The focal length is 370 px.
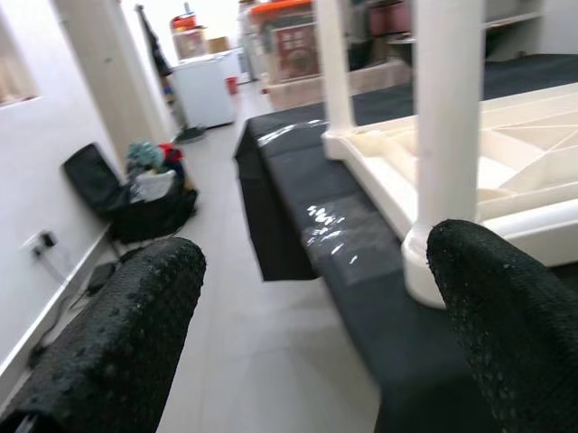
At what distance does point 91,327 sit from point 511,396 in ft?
0.249

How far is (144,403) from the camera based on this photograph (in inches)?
2.62

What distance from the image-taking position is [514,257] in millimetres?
74

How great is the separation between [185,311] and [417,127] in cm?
18.6

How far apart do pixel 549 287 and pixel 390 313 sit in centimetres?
19.9

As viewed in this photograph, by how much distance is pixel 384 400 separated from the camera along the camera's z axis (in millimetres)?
208

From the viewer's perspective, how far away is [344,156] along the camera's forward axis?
0.524 m

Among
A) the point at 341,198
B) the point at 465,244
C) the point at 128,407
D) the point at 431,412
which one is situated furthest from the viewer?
the point at 341,198

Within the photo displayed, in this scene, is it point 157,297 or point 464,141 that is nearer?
point 157,297

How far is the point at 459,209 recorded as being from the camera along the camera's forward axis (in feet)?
0.739

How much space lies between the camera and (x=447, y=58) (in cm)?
18.7

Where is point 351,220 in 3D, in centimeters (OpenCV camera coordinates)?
(6.1, 0.4, 38.3)

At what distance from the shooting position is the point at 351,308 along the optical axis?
269mm

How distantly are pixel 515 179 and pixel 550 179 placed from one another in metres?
0.057

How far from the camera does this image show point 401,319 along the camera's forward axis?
9.78 inches

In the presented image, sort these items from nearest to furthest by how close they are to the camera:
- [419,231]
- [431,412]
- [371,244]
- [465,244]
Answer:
[465,244], [431,412], [419,231], [371,244]

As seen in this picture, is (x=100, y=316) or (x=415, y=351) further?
(x=415, y=351)

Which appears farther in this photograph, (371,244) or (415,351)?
(371,244)

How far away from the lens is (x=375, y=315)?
0.257 meters

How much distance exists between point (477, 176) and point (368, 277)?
0.376 feet

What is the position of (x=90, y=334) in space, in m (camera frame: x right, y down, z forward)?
(-0.033, 0.019, 0.060)

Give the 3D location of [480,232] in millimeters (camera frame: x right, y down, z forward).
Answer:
(44, 4, 86)
